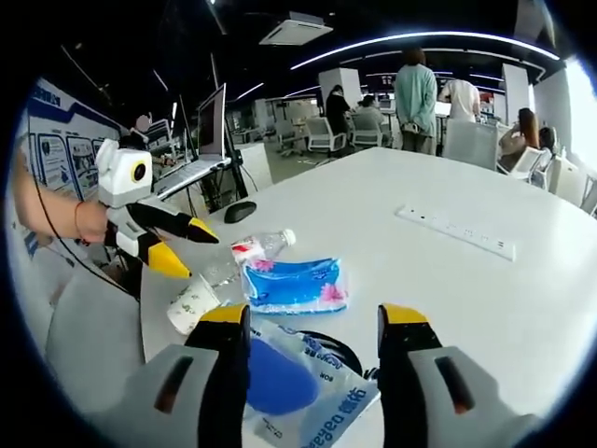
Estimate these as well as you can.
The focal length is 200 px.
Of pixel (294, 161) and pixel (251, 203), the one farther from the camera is pixel (294, 161).
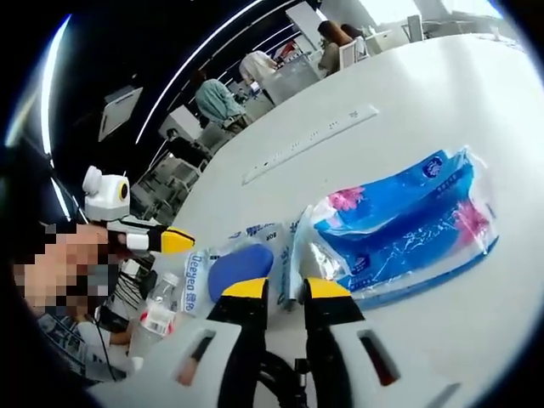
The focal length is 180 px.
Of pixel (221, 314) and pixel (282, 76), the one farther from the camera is pixel (282, 76).
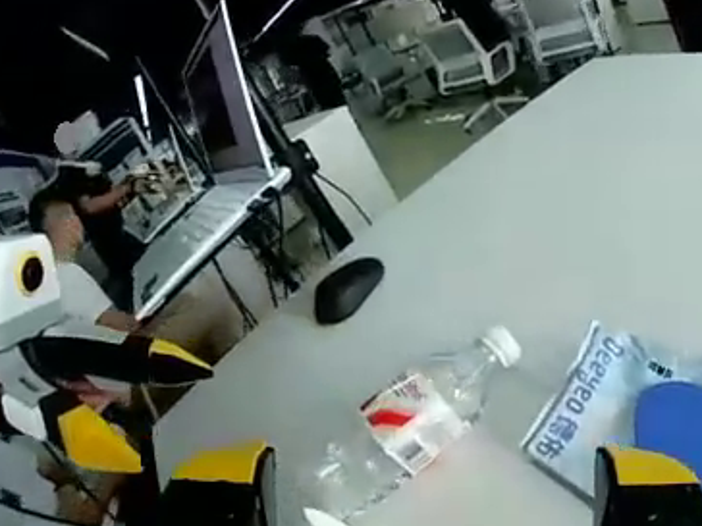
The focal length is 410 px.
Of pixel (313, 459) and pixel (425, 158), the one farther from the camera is pixel (425, 158).
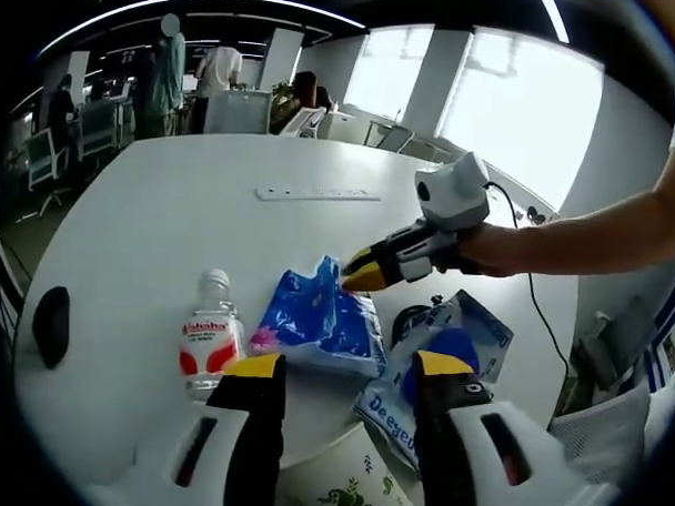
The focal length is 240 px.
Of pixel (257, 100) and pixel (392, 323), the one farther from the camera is pixel (257, 100).
